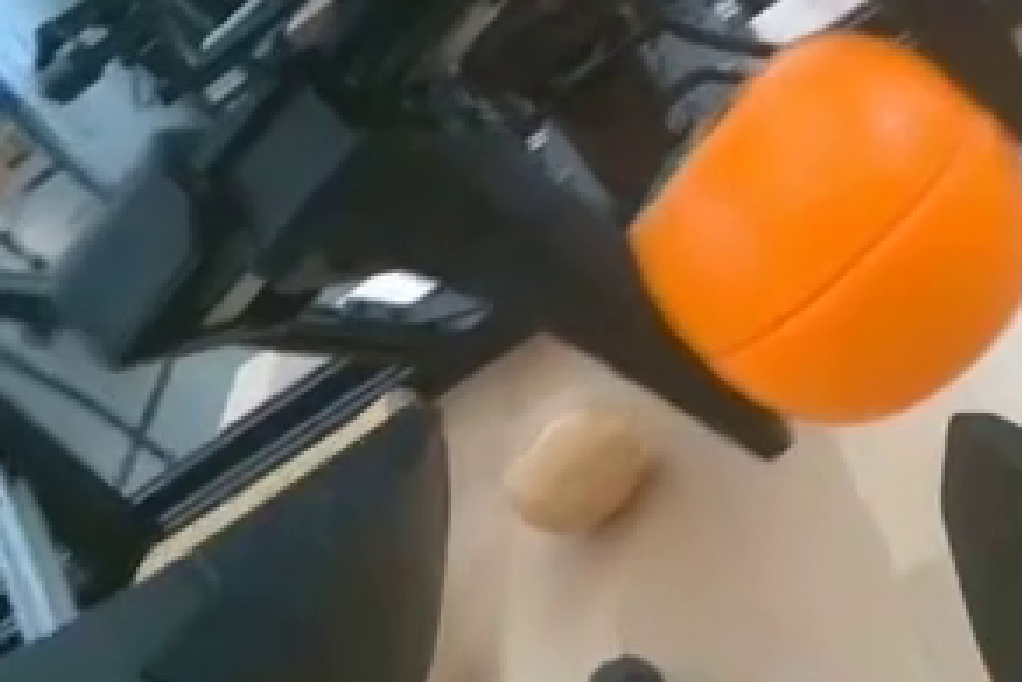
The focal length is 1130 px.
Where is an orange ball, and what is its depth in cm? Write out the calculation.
Pixel: (834, 239)
Edges: (714, 368), (977, 105)
Size in the image = √((977 - 714)² + (368 - 105)²) = 372 px
Physical size ≈ 5.0 cm
Depth = focal length × physical size / size in the image = 1130 × 5.0 / 372 = 15.2 cm
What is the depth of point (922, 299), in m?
0.148
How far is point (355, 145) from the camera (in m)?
0.166
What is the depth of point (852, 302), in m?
0.148
